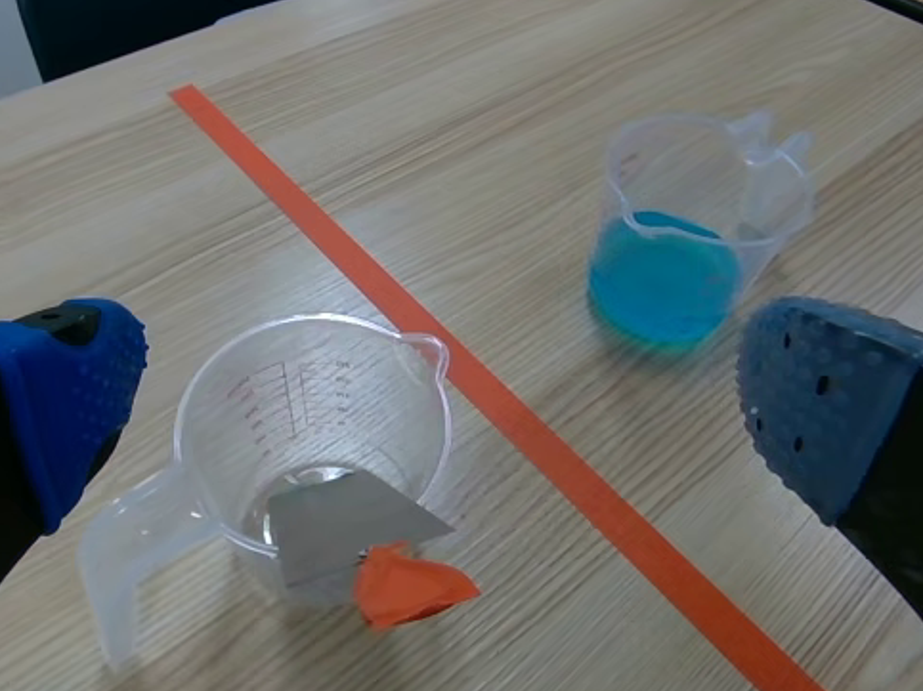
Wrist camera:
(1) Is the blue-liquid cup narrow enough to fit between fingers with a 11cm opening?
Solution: Yes.
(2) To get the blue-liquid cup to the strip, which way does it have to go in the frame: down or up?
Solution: Down.
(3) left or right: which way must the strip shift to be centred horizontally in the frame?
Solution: Left.
